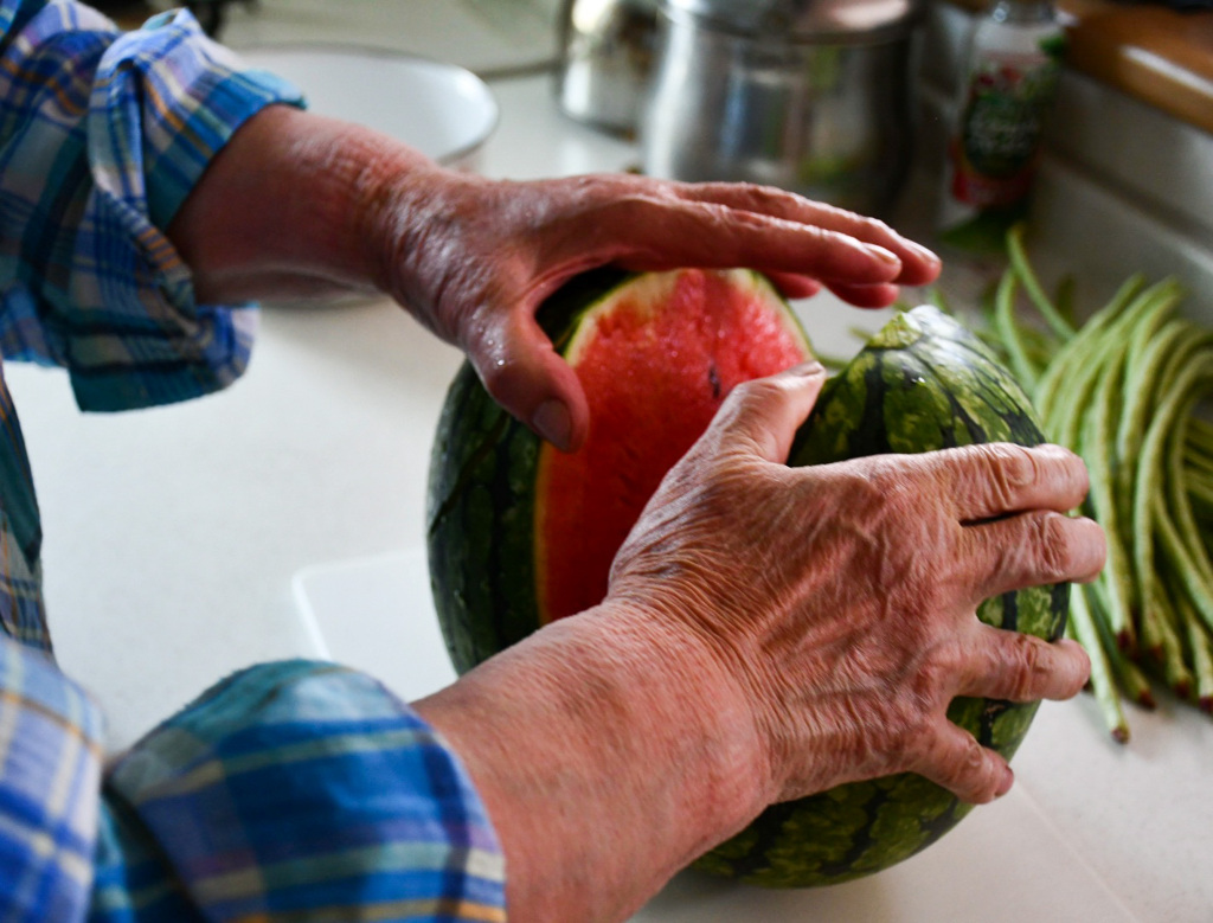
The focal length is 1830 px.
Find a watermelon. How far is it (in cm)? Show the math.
Position in the image: (641, 425)
Opposite edges: (466, 367), (1019, 741)
Size in the image = sqrt((1019 - 466)**2 + (741 - 367)**2) = 668 px
Actual size ~ 22.3 cm
Depth = focal length * actual size / size in the image = 1830 * 22.3 / 668 = 61.1 cm
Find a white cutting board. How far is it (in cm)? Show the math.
Position in the image: (918, 888)
Opposite edges: (294, 591), (1137, 918)
Size in the image = sqrt((1137 - 294)**2 + (918 - 591)**2) = 904 px
Actual size ~ 32.2 cm
Depth = focal length * actual size / size in the image = 1830 * 32.2 / 904 = 65.2 cm
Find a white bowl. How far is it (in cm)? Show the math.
Position in the image: (390, 96)
Opposite edges: (242, 50), (494, 127)
Size in the image = sqrt((494 - 242)**2 + (127 - 50)**2) = 264 px
Actual size ~ 15.7 cm
Depth = focal length * actual size / size in the image = 1830 * 15.7 / 264 = 108.8 cm
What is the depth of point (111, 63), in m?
0.689
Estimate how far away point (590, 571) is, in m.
0.613
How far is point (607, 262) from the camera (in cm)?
63.0
